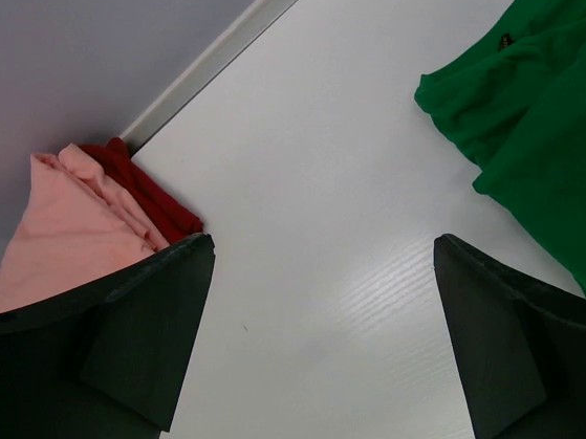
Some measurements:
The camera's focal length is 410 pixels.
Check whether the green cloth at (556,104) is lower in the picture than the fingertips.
no

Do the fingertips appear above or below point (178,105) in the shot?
below

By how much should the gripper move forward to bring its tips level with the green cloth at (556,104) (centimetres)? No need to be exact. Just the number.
13

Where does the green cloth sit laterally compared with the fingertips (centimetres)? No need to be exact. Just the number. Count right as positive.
15

